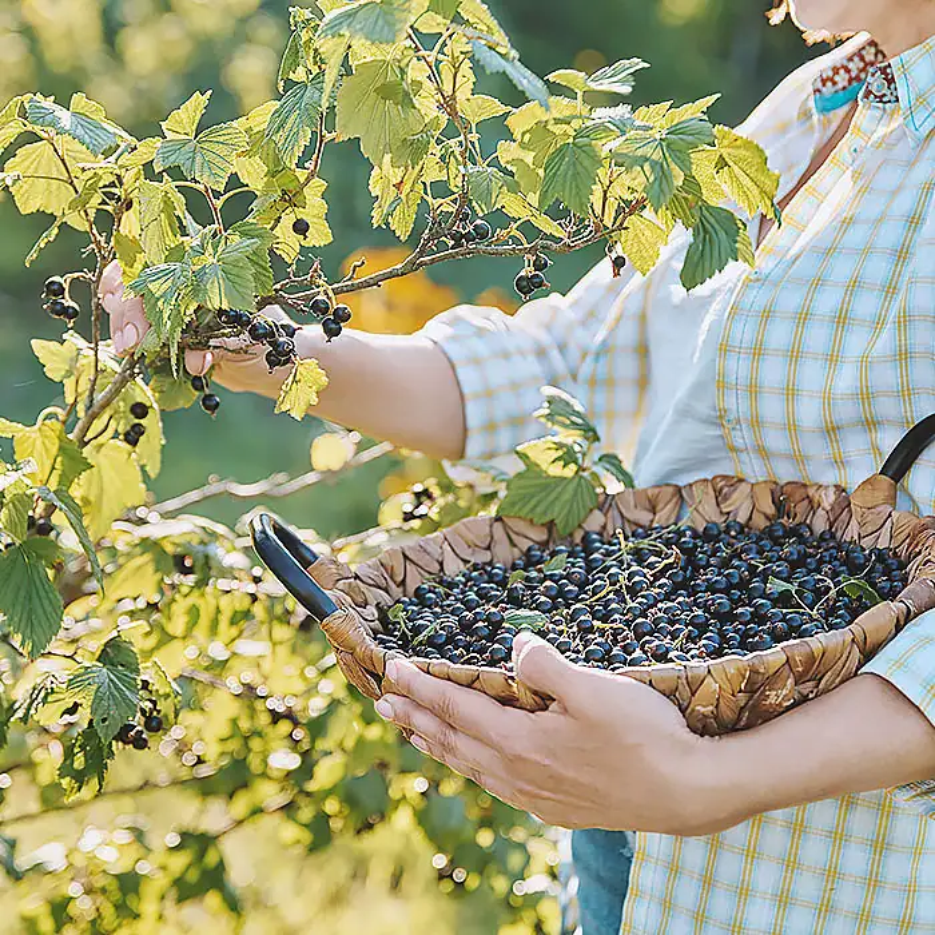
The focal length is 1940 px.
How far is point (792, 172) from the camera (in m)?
1.221
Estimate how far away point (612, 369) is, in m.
1.281
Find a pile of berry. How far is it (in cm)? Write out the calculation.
Pixel: (648, 597)
Opposite edges: (384, 621), (904, 573)
Span in the image = √((904 - 384)² + (621 - 573)²) = 522 px
Real span ≈ 28.0 cm
Distance from the camera = focal length × real span / span in the image = 1940 × 28.0 / 522 = 104.1 cm
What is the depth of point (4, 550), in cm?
106.6
